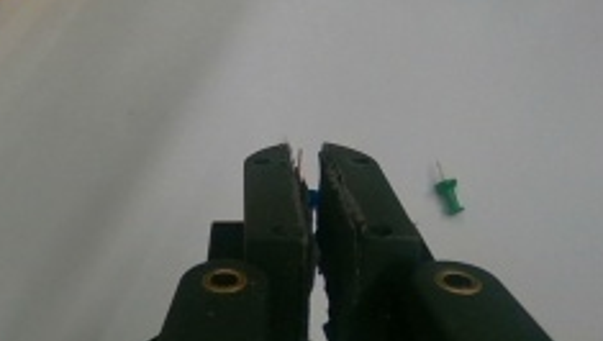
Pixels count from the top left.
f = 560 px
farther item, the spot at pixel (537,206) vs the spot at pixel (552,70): the spot at pixel (552,70)
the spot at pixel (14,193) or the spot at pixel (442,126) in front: the spot at pixel (14,193)
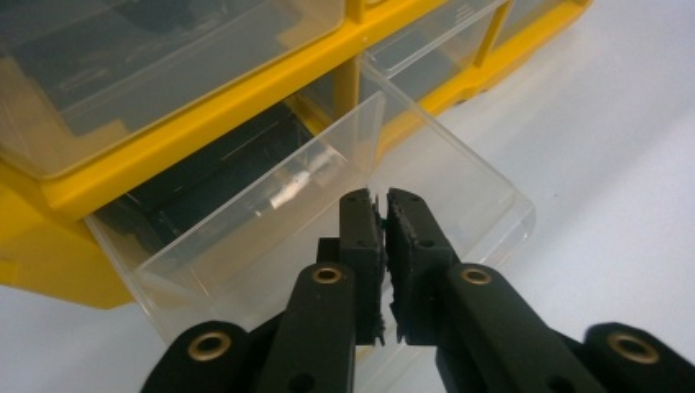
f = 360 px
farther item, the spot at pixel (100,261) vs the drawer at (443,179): the drawer at (443,179)
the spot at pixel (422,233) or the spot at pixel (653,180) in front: the spot at pixel (422,233)
